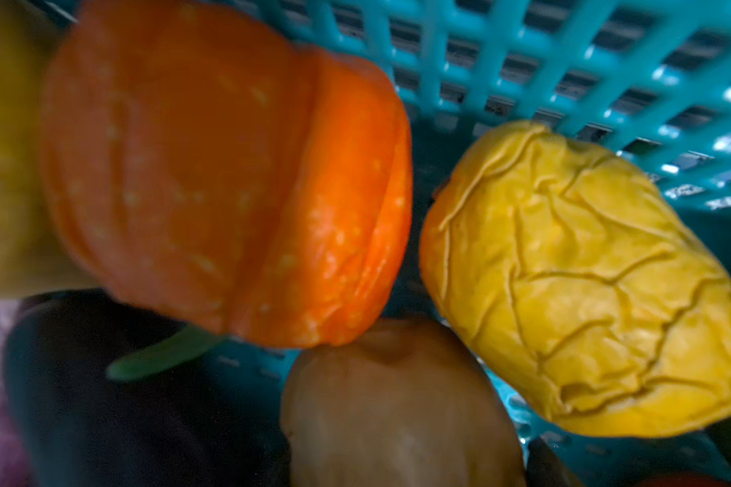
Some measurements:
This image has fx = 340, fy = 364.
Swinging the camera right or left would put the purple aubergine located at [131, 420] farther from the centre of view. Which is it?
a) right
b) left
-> a
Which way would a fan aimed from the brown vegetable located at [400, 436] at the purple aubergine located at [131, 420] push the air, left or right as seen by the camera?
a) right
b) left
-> b
